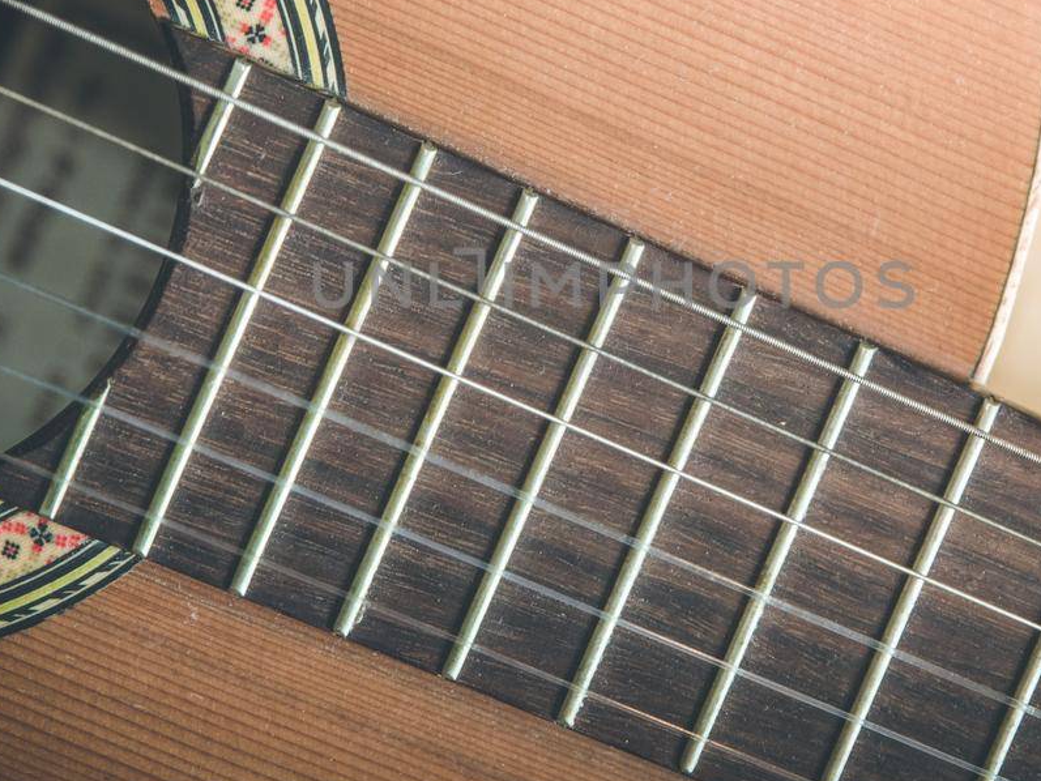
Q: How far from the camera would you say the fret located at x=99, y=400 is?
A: Around 184 mm.
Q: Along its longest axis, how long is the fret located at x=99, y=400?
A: Around 63 mm.
